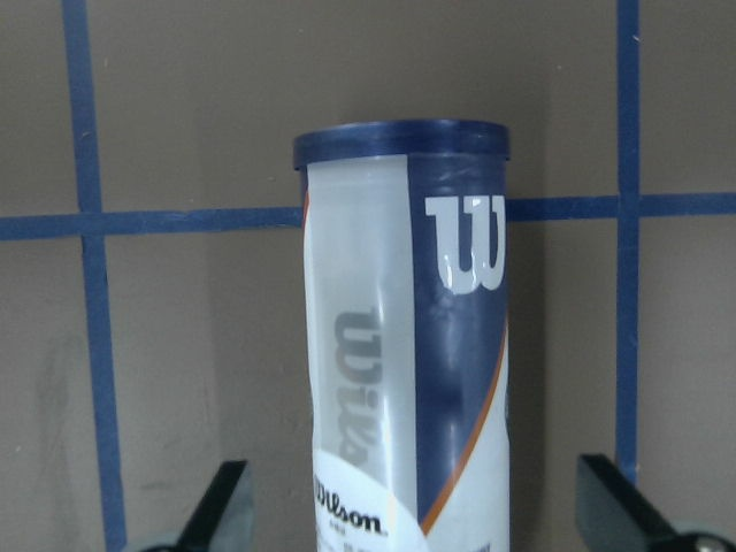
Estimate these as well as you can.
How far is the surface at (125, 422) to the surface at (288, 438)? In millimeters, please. 73 mm
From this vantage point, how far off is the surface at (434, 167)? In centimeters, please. 16.3 cm
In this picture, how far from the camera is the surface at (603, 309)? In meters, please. 0.243 m
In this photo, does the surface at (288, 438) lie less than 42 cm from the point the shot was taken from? yes
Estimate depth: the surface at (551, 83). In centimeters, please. 23.1 cm
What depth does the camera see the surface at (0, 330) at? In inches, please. 9.2 in
